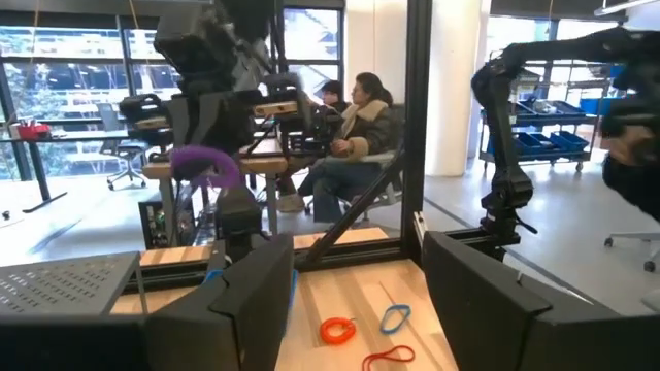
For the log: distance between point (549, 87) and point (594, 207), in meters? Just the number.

1.81

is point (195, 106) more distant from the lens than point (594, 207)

No.

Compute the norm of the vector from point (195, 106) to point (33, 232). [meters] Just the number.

3.70

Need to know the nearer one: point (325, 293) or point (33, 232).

point (325, 293)

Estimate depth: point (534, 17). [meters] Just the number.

4.44

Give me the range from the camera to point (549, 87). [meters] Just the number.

4.44

